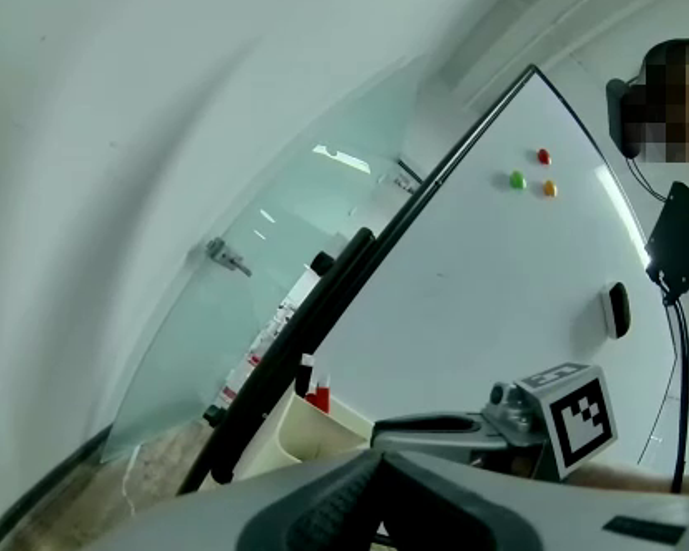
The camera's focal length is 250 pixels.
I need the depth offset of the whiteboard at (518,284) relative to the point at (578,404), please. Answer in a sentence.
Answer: Depth difference is 18.4 cm.
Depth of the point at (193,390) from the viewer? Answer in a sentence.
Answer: It's 97.4 cm away.
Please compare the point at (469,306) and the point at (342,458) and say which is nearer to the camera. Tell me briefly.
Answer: Going with the point at (342,458).
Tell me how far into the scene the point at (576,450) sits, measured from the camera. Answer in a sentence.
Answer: I'd say 10.3 cm.
